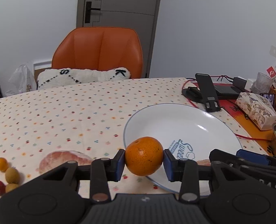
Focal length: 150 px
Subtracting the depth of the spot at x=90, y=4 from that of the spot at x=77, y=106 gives -84cm.
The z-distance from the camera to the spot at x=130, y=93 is 42cm.
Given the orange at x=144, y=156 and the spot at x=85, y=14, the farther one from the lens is the spot at x=85, y=14.
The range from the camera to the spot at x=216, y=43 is 88cm.
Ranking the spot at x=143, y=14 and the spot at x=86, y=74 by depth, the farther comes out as the spot at x=143, y=14.
